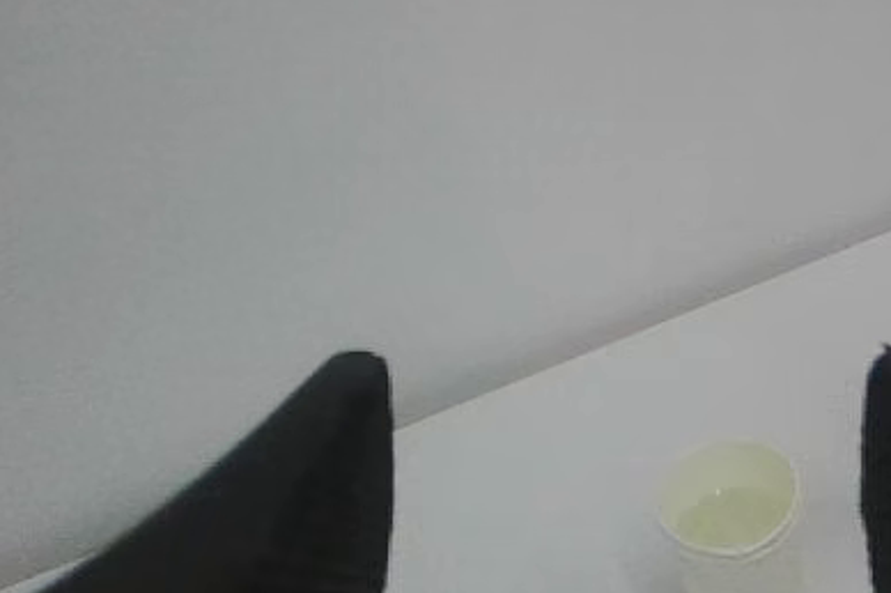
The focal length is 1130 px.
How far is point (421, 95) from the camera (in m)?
0.694
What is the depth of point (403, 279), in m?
0.743
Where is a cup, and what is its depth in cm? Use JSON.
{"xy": [731, 495], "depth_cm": 55.0}
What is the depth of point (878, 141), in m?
0.829
